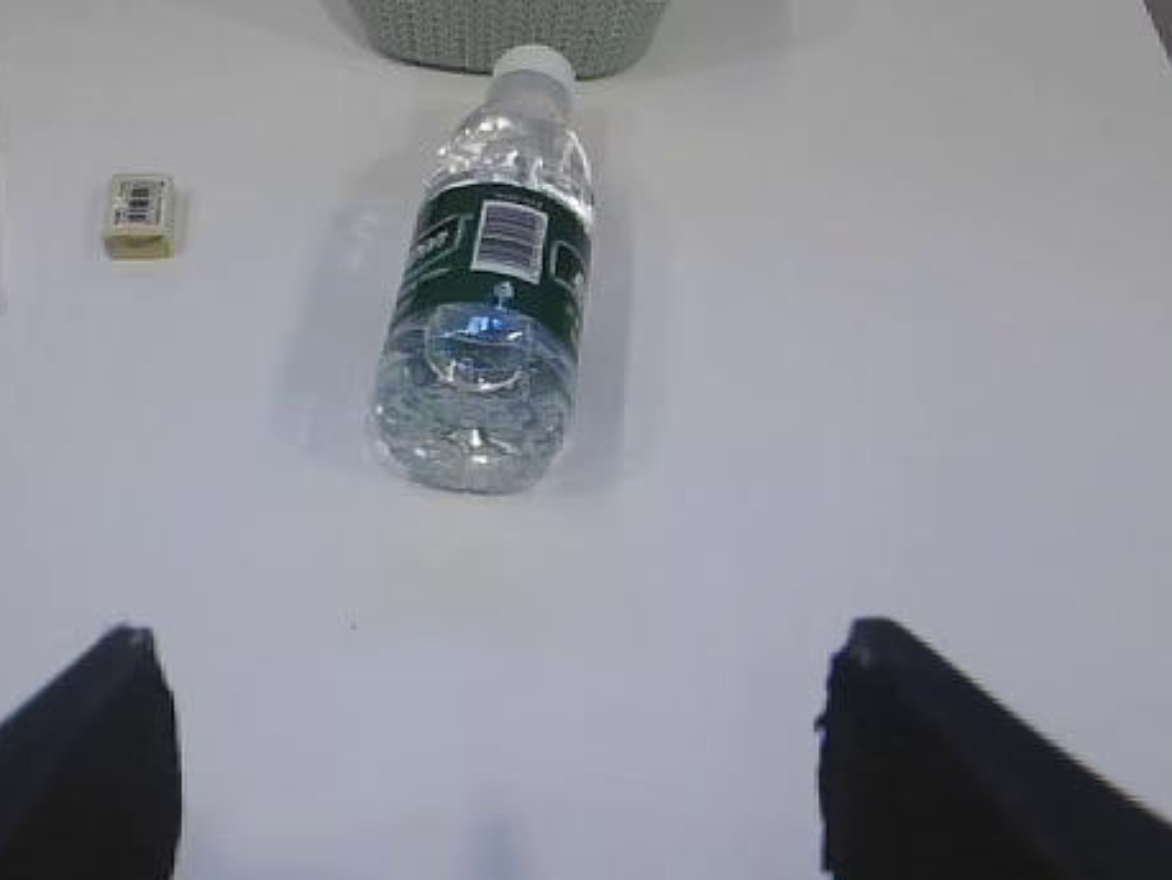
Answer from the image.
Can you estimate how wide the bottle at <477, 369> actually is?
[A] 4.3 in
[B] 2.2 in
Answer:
[B]
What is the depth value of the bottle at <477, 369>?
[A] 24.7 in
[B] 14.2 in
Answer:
[B]
